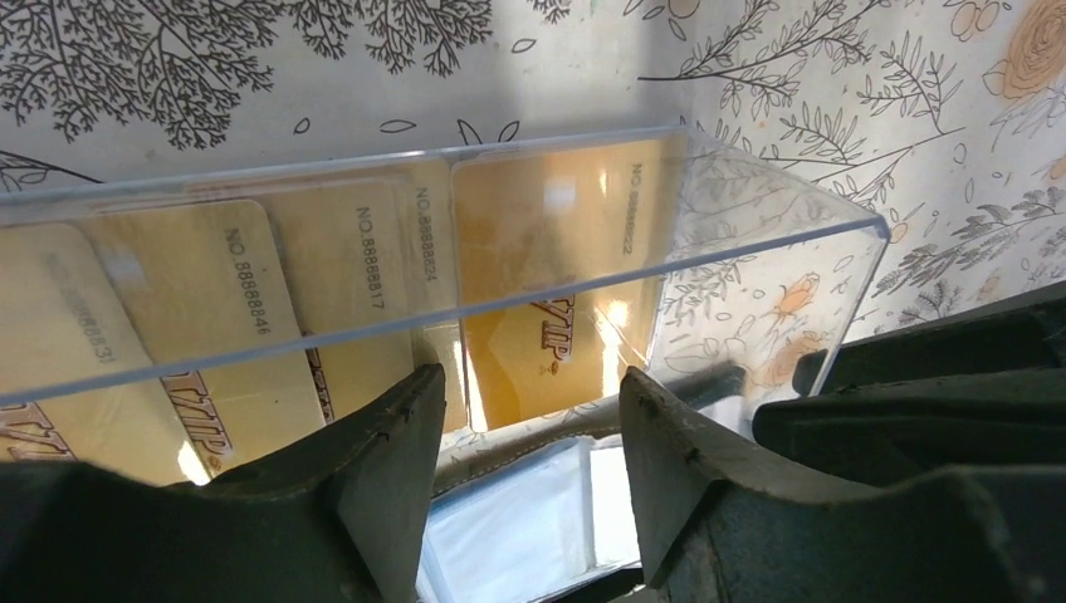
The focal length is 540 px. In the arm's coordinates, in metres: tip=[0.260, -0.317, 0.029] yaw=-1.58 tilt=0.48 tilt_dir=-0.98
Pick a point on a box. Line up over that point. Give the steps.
Box: pixel (542, 263)
Where the gripper would land: (518, 360)
Error right in the picture ≈ 0.007 m
Error up in the picture ≈ 0.031 m
Picture right, in the arm's axes = (cos(yaw), sin(yaw)) = (cos(-1.58), sin(-1.58)) = (-0.009, -1.000)
Picture up, in the arm's axes = (-sin(yaw), cos(yaw)) = (1.000, -0.009)
Move = error right × picture right + error up × picture up = 0.007 × (-0.009, -1.000) + 0.031 × (1.000, -0.009) = (0.031, -0.007) m
Goal = tip + move = (0.260, -0.317) + (0.031, -0.007) = (0.291, -0.324) m
Distance to move = √(0.031² + (-0.007)²) = 0.032 m
Lined up to begin with (within 0.02 m)? 0.032 ≥ 0.02, so no
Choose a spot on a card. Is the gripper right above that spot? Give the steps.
Card: pixel (112, 427)
Where the gripper would land: (518, 360)
Error right in the picture ≈ -0.095 m
Error up in the picture ≈ 0.012 m (measured in the arm's xy plane; from this camera angle, the point appears below the landing spot)
Picture right, in the arm's axes = (cos(yaw), sin(yaw)) = (cos(-1.58), sin(-1.58)) = (-0.009, -1.000)
Picture up, in the arm's axes = (-sin(yaw), cos(yaw)) = (1.000, -0.009)
Move = error right × picture right + error up × picture up = -0.095 × (-0.009, -1.000) + 0.012 × (1.000, -0.009) = (0.013, 0.095) m
Goal = tip + move = (0.260, -0.317) + (0.013, 0.095) = (0.273, -0.222) m
Distance to move = √(0.013² + 0.095²) = 0.096 m
Lined up (within 0.02 m)? 0.096 ≥ 0.02, so no
